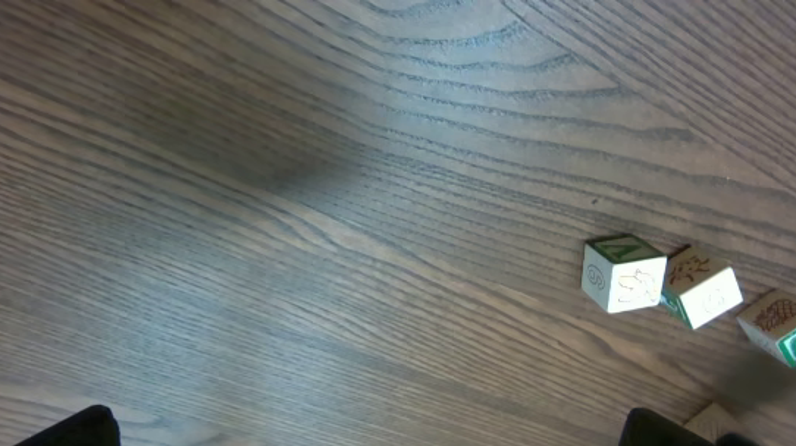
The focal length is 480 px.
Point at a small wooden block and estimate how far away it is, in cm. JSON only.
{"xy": [701, 295], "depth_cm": 26.0}
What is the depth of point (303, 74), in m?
0.21
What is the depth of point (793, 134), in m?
0.26
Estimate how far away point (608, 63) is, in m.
0.23
